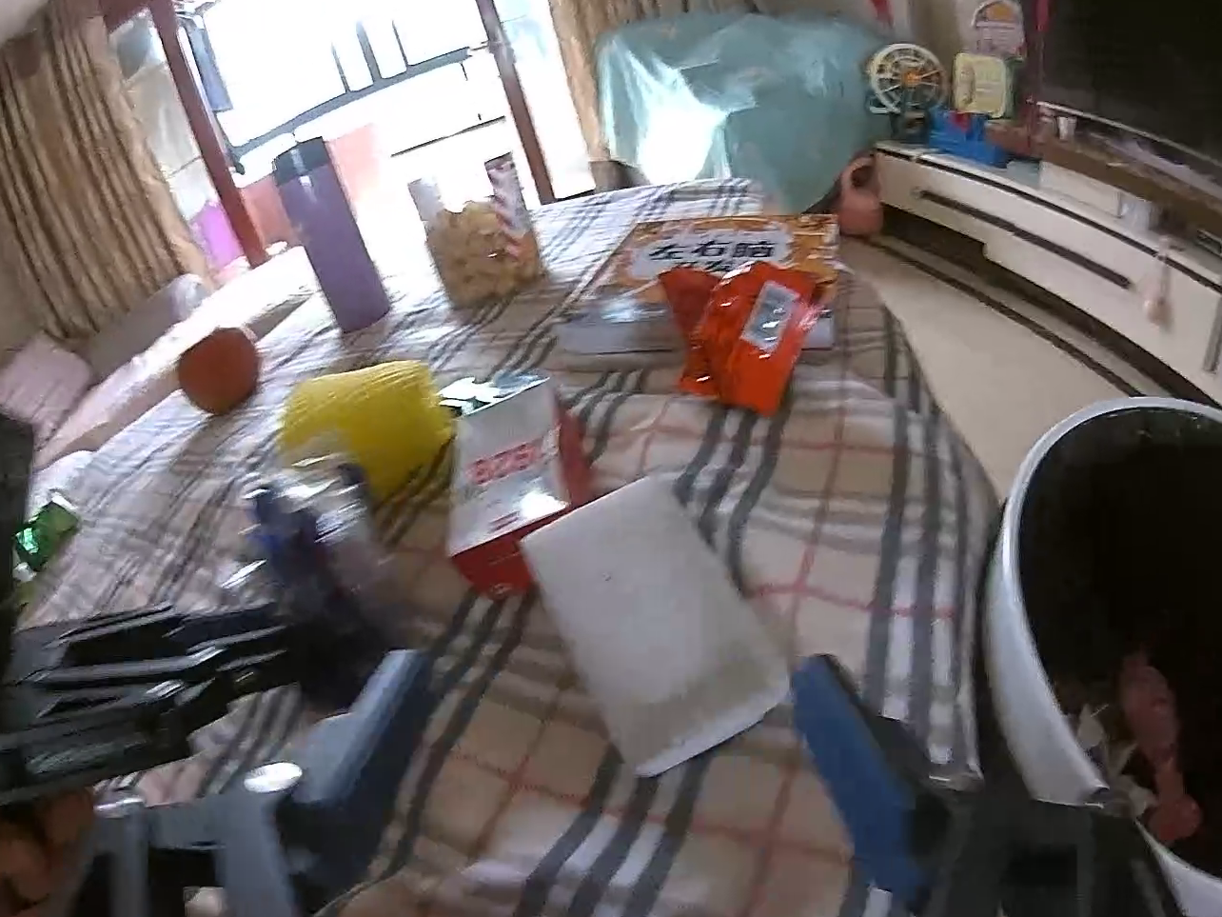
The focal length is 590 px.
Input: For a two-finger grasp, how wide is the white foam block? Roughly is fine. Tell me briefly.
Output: To fit around the white foam block, the fingers should spread 2 inches.
